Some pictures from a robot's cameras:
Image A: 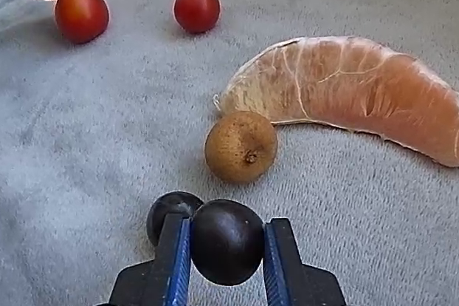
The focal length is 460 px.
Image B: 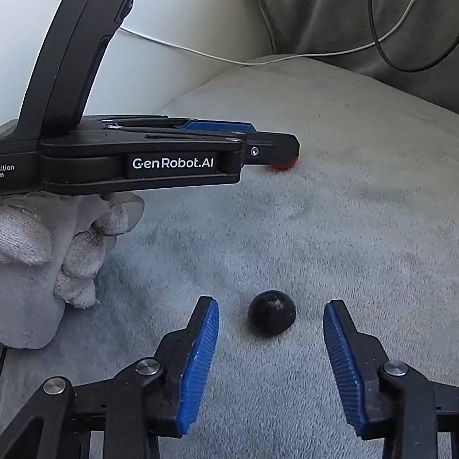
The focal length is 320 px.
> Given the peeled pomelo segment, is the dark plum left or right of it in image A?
left
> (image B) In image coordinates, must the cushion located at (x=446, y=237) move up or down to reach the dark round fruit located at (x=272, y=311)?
down
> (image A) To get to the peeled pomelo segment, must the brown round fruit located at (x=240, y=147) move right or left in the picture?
right
